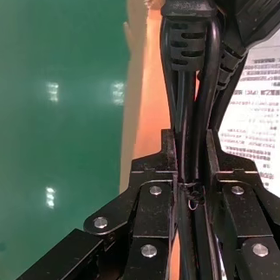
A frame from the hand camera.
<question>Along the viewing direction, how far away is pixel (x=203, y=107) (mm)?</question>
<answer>Depth: 140 millimetres.</answer>
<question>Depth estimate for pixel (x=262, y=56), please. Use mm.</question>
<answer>Estimated at 256 millimetres.</answer>
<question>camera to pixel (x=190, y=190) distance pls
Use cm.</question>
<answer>Its depth is about 14.8 centimetres.</answer>
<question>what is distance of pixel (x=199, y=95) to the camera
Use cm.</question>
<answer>Depth: 13.9 centimetres.</answer>
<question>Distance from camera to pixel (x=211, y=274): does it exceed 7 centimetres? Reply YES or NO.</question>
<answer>YES</answer>
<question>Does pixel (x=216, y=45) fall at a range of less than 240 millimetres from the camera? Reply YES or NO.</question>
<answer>YES</answer>
